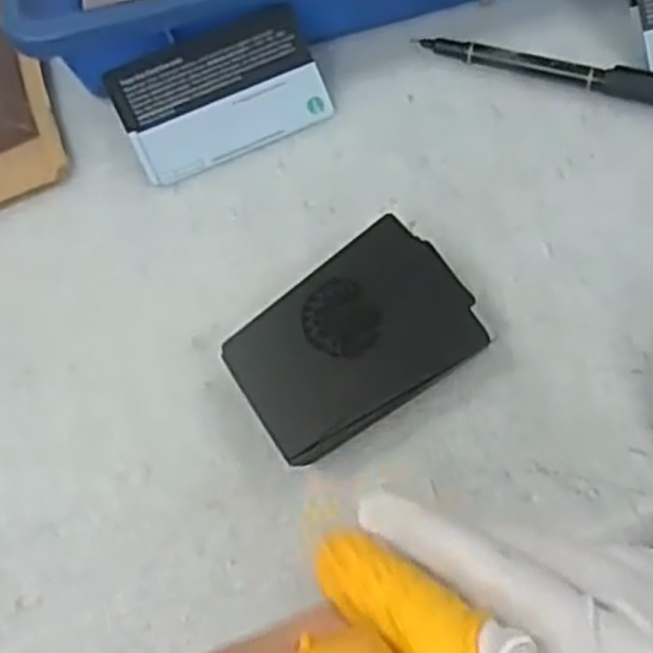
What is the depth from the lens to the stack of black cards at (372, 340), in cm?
33.6
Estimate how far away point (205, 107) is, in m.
0.39
